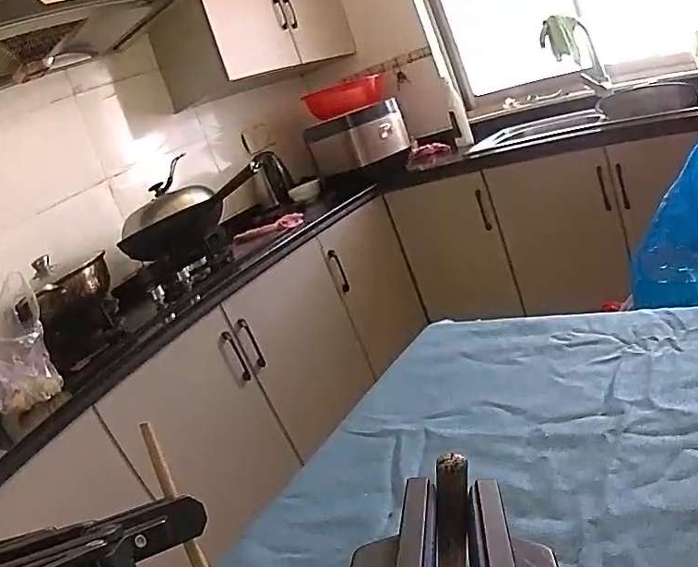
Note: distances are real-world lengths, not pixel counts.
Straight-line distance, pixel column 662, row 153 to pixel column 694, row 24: 74.2 centimetres.
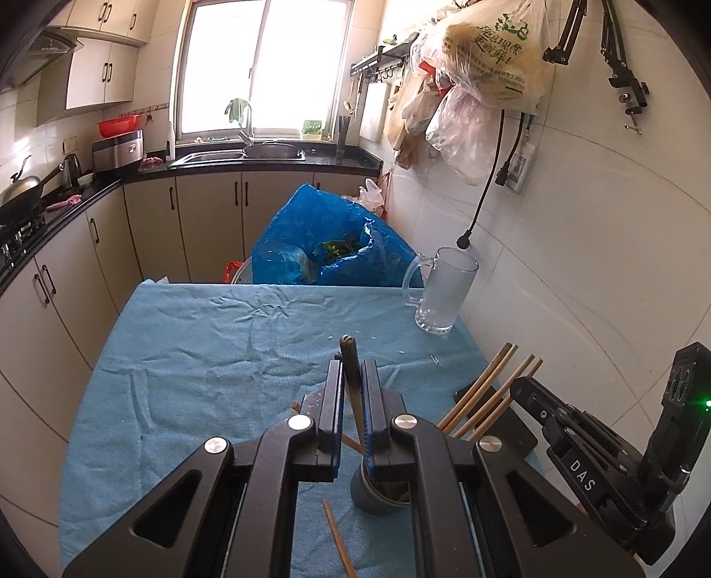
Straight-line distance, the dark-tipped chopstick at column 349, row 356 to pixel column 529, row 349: 52.7 centimetres.
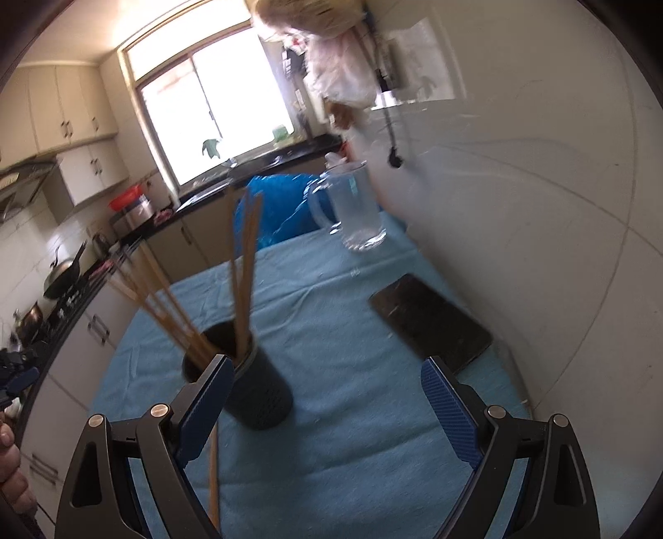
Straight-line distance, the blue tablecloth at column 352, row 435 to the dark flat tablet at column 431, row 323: 15.3 centimetres.
